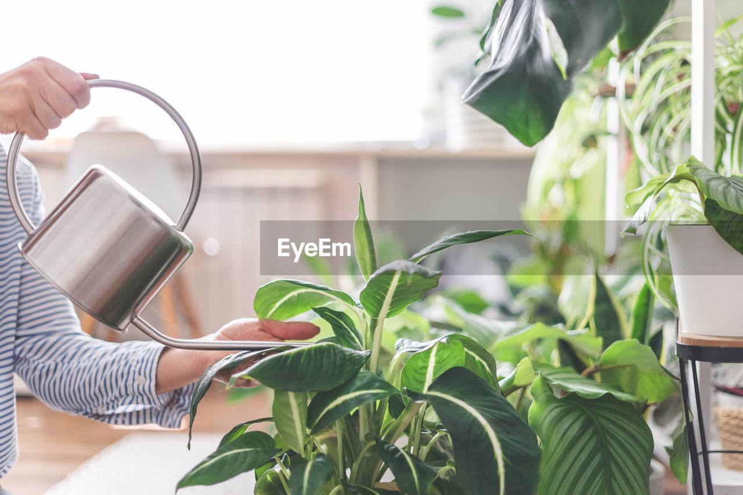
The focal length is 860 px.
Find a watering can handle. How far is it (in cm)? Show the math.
Location: (151, 98)
Endpoints: (7, 175), (195, 140)
Size in pixels = sqrt((195 - 7)^2 + (175 - 140)^2) = 191 px
Real size ≈ 19.3 cm
Depth = focal length * real size / size in pixels = 860 * 19.3 / 191 = 86.9 cm
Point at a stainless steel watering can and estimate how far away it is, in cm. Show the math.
Location: (113, 242)
Endpoints: (19, 133), (188, 347)
Size in pixels = sqrt((188 - 19)^2 + (347 - 133)^2) = 273 px
Real size ≈ 26.5 cm
Depth = focal length * real size / size in pixels = 860 * 26.5 / 273 = 83.5 cm
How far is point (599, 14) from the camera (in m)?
0.855
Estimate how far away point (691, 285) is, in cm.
99.3
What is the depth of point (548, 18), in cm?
87.2
